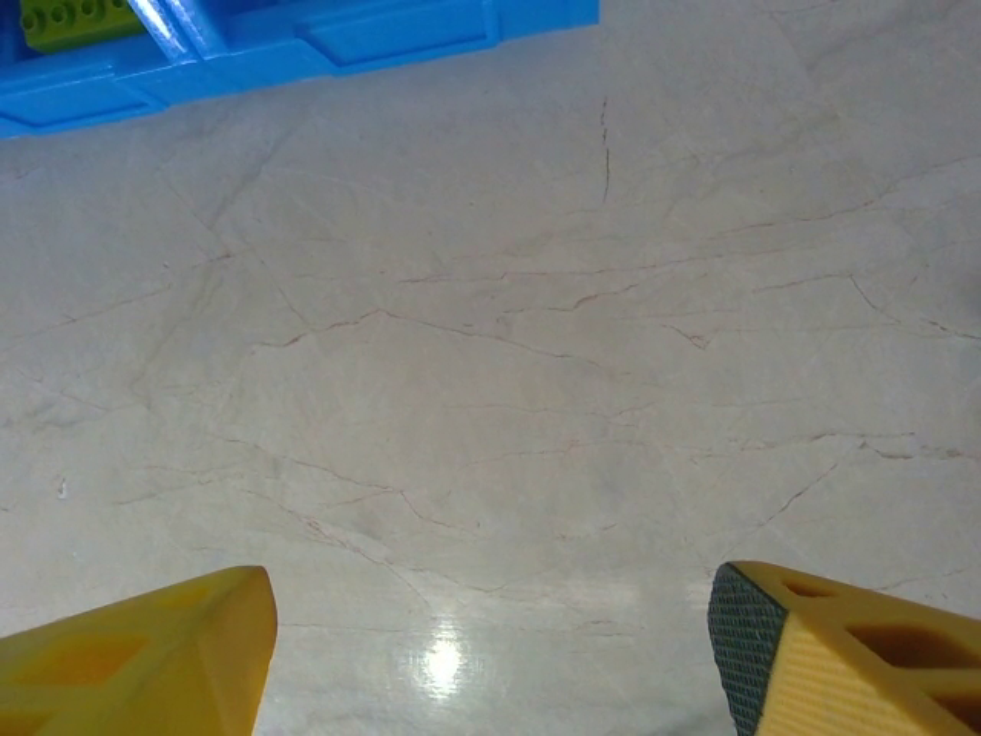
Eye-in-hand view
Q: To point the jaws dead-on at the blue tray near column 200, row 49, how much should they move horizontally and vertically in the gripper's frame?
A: left 4.3 in, up 3.2 in
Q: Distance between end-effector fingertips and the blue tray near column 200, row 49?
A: 9.2 in
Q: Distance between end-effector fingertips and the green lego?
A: 13.1 in
